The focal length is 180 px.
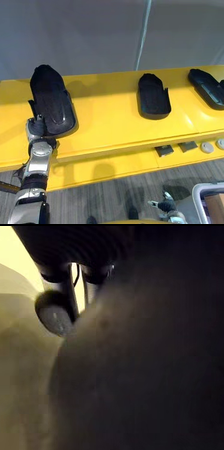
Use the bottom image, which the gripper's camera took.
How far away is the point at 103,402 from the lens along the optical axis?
3.11 inches

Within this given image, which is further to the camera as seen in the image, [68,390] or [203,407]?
[68,390]

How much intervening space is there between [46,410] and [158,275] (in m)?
0.090

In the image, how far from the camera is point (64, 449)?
96mm

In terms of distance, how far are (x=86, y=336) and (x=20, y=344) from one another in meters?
0.046

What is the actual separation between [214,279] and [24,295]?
0.387 ft

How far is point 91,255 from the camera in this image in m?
0.095

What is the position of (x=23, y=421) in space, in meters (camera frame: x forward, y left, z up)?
(0.100, 0.045, -0.044)

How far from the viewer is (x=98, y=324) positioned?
94 millimetres

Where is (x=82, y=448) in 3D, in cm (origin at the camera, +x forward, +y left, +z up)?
(8.3, 1.4, -5.1)

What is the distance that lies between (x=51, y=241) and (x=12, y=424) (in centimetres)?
8.9

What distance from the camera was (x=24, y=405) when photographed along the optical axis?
0.345 feet

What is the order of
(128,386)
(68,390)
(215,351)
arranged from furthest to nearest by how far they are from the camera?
1. (68,390)
2. (128,386)
3. (215,351)

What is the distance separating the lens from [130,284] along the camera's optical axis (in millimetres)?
81

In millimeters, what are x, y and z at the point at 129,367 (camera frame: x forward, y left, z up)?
(70, -7, -12)

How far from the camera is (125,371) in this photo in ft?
0.233

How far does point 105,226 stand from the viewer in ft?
0.267

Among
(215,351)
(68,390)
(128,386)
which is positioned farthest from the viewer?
(68,390)

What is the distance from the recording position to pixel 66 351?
11.4cm

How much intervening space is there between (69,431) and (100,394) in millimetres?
31

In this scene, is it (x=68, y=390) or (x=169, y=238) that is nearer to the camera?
(x=169, y=238)

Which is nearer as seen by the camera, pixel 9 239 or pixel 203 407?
pixel 203 407

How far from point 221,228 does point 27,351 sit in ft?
0.374
